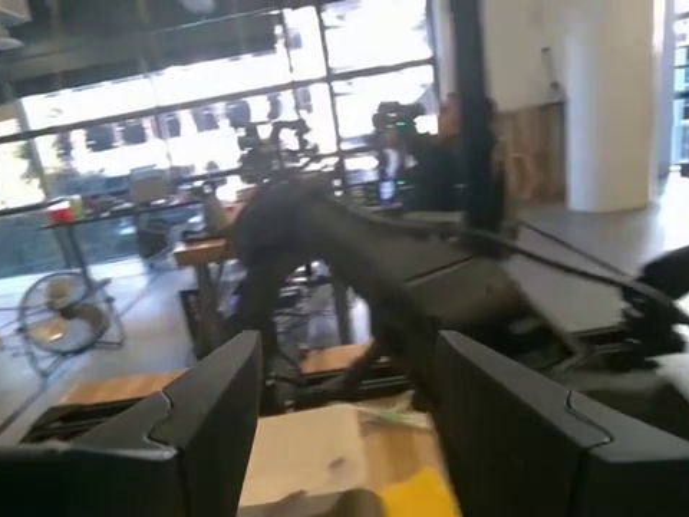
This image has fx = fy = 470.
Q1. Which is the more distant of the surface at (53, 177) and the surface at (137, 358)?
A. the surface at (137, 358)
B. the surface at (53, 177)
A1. B. the surface at (53, 177)

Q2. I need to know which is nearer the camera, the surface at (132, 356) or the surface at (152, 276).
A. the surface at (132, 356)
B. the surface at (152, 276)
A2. A. the surface at (132, 356)

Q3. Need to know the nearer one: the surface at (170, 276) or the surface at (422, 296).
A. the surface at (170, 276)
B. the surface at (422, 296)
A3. B. the surface at (422, 296)

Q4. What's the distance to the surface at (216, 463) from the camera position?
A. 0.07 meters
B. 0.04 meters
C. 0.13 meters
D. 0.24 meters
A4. A. 0.07 meters

